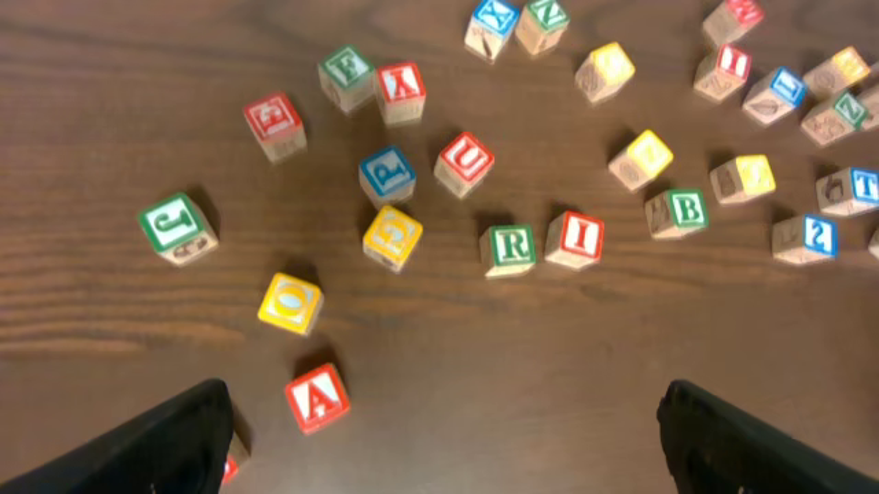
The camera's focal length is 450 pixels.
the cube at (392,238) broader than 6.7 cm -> no
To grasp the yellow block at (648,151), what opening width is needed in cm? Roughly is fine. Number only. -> 3
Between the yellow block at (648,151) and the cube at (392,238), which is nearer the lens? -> cube
